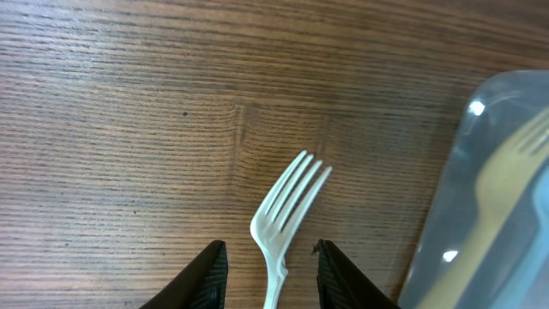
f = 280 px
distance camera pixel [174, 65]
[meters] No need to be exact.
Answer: 0.11 meters
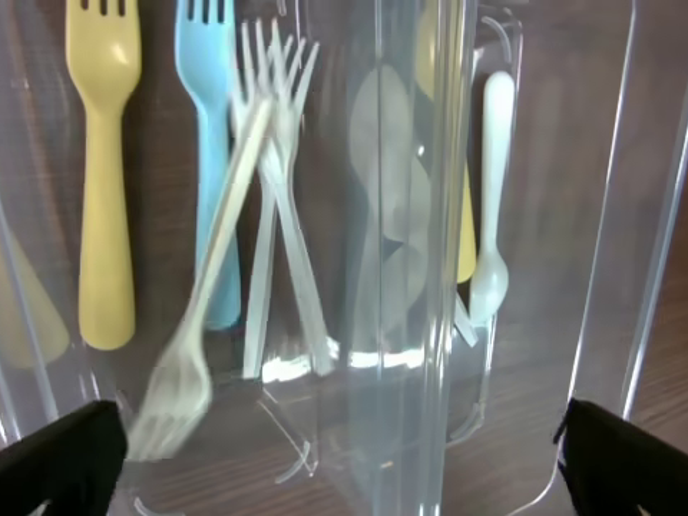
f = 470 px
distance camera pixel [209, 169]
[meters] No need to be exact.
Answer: 0.21 meters
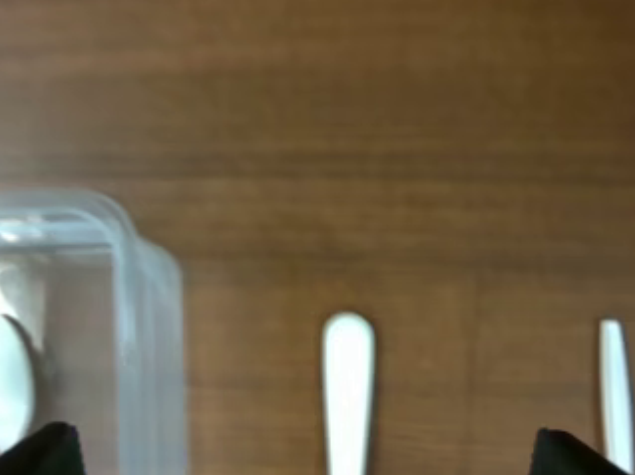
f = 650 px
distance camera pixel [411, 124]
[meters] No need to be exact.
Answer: 0.31 meters
